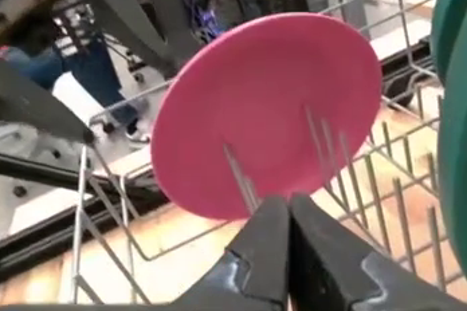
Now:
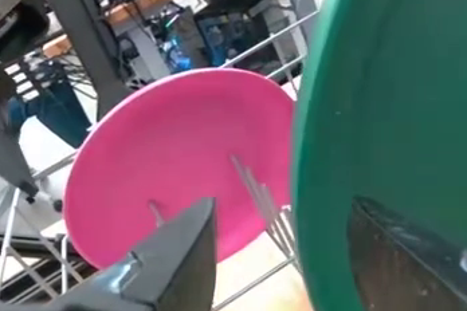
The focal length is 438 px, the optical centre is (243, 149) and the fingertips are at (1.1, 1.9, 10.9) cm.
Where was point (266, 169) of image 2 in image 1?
[340, 120]
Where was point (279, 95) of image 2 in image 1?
[364, 48]
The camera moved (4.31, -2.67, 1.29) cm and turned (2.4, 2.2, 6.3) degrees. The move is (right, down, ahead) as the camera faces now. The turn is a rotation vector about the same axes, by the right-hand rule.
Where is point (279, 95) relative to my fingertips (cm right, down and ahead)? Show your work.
Match in image 1: (364, 48)
Lens distortion: small
With the camera's turn undone = (364, 48) rotated by (-2.4, -2.2, -6.3) degrees = (335, 56)
Parallax in x = 335 - 279 = 56 px
Pixels from centre = 335 - 243 = 92 px
Depth = (focal length * move right - pixels from centre * move ahead) / parallax = (438 * 4.31 - 92 * 1.29) / 56 = (1887.78 - 118.68) / 56 = 1769.1 / 56 = 31.6 cm
Right of the camera = (x - centre x) * depth / focal length = (279 - 243) * 31.6 / 438 = 2.6 cm
Down from the camera = (y - centre y) * depth / focal length = (95 - 149) * 31.6 / 438 = -3.9 cm
Offset = (right, down, depth) - fingertips = (2.6, -3.9, 31.6) - (1.1, 1.9, 10.9) = (1.5, -5.8, 20.7) cm
If I closed now, would that point be between the fingertips? no
